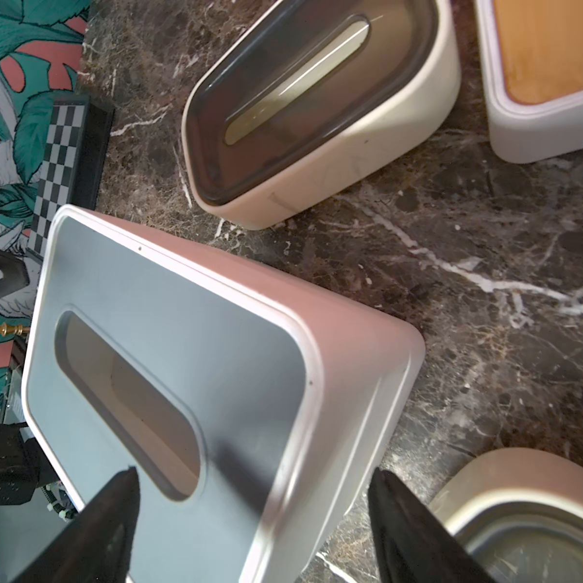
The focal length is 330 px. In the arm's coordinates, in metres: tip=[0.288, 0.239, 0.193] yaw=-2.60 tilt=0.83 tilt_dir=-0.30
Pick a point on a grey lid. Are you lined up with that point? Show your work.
Grey lid: at (301, 25)
Spot straight below the gripper: (254, 485)
Offset right in the image ≈ -0.032 m, ignoring height (the point only appears right of the landing spot because of the viewpoint)
Offset up in the image ≈ 0.241 m
Image right, in the arm's axes = (cos(yaw), sin(yaw)) = (cos(-2.60), sin(-2.60)) = (-0.857, -0.516)
Image up, in the arm's axes = (-sin(yaw), cos(yaw)) = (0.516, -0.857)
Move = offset right · image right + offset up · image up = -0.032 · (-0.857, -0.516) + 0.241 · (0.516, -0.857) = (0.152, -0.190) m
Goal = tip + move = (0.288, 0.239) + (0.152, -0.190) = (0.440, 0.049) m
Distance to move = √(0.152² + (-0.190)²) = 0.243 m
Lined up (within 0.02 m)? 0.243 ≥ 0.02, so no
